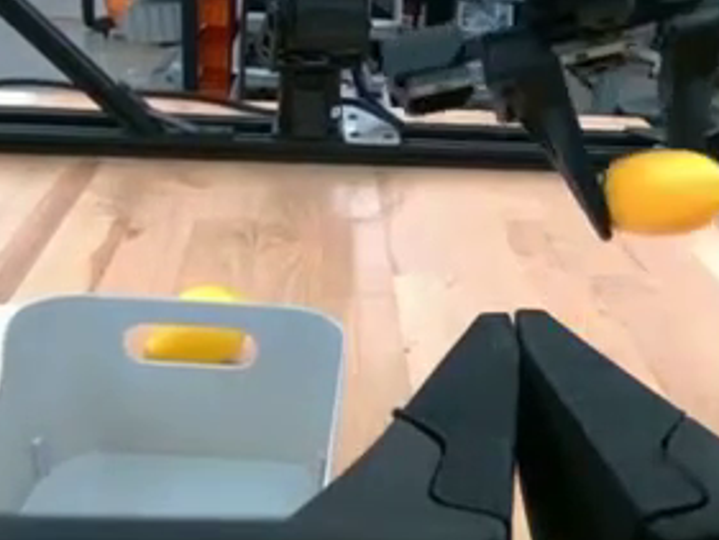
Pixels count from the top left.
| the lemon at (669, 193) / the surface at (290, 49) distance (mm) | 442 |
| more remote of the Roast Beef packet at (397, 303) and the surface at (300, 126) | Not in view |
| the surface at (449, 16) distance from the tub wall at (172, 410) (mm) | 1979 |
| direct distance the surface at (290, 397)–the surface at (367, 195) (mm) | 299 |
